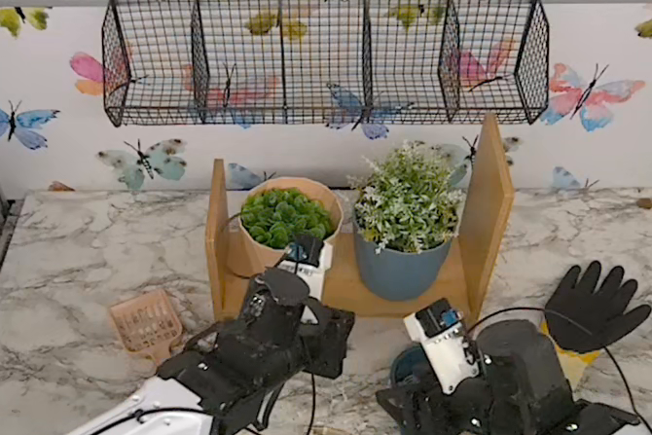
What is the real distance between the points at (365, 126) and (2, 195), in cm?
62.5
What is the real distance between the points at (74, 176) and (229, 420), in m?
0.756
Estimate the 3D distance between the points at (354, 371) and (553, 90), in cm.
52.2
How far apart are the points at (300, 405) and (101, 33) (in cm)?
53.8
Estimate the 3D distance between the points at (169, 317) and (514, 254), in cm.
55.0
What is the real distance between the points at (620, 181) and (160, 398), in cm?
95.3
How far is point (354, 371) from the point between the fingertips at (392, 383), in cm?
16.6
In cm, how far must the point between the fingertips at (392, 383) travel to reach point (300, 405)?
18.2
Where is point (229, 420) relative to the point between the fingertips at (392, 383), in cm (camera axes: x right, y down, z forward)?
-16.6, -0.2, -22.9
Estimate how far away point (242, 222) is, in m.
0.939
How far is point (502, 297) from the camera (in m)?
1.111
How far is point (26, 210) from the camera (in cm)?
122.4
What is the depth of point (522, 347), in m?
0.659
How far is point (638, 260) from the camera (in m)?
1.156
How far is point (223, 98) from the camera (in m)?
1.129
